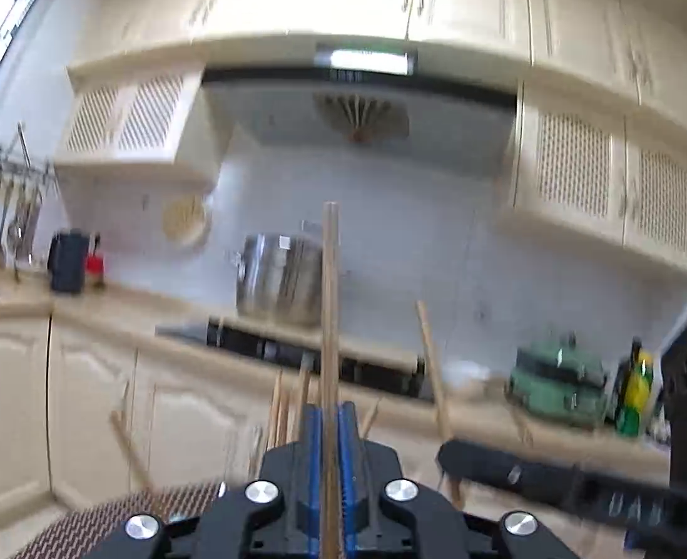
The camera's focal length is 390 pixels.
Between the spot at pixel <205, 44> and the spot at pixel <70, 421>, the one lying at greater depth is the spot at pixel <205, 44>.
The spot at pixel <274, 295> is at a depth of 104.1 cm.
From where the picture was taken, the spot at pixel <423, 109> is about 96.6 cm away.
